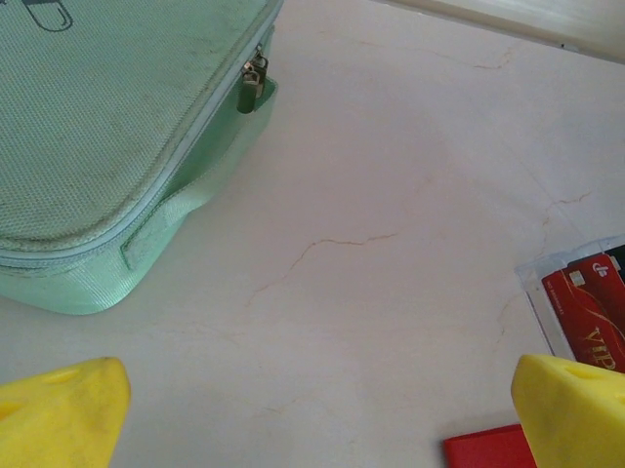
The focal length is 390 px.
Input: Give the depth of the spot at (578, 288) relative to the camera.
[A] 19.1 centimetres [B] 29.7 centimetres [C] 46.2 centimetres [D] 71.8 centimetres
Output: B
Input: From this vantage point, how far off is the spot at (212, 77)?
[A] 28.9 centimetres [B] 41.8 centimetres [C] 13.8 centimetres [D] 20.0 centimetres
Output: D
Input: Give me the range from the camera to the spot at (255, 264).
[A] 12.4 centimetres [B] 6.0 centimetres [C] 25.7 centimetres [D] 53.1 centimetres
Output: C
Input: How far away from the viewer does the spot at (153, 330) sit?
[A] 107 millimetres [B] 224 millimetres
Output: B
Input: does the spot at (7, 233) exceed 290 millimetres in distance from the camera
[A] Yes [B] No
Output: B
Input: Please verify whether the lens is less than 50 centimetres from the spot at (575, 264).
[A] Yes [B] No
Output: A
